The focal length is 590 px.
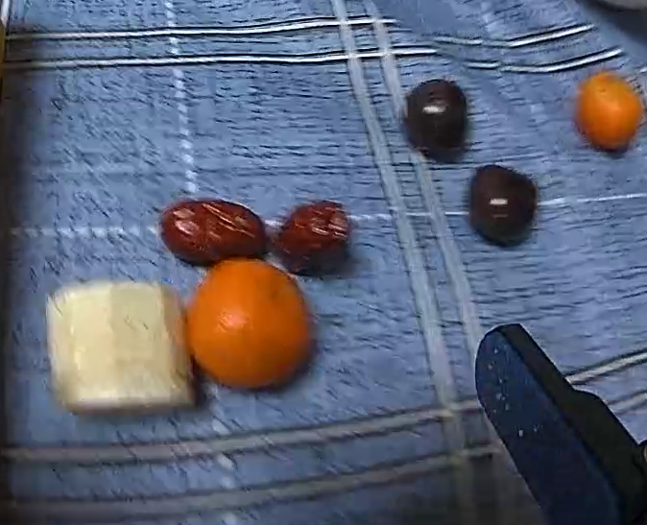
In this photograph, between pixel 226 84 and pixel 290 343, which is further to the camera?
pixel 226 84

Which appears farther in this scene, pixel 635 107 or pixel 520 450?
pixel 635 107

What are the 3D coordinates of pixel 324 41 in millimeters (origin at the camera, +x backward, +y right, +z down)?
(-227, 2, -89)

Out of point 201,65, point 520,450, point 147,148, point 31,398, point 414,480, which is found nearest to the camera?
point 520,450

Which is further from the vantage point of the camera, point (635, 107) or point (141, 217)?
point (635, 107)

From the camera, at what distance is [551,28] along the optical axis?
0.256 m

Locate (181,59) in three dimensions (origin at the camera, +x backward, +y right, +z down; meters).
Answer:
(-0.209, -0.053, -0.077)

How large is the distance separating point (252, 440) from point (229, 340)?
35 mm

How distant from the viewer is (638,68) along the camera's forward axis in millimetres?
282

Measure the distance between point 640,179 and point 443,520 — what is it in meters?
0.177

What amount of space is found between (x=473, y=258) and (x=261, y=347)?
0.301 feet

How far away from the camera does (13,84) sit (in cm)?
18.5

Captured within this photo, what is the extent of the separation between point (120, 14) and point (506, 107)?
16.6 cm

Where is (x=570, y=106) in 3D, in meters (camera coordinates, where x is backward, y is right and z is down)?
(-0.253, 0.118, -0.068)

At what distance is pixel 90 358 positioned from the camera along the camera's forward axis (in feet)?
0.431

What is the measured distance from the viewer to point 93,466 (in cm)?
14.6

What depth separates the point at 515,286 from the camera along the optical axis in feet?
0.675

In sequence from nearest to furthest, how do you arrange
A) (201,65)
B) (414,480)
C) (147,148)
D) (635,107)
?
1. (414,480)
2. (147,148)
3. (201,65)
4. (635,107)

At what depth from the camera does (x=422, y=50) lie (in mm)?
233

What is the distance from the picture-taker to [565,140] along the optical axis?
0.794ft

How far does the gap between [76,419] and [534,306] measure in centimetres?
15.5

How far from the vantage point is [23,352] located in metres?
0.153

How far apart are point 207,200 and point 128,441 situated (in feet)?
0.245
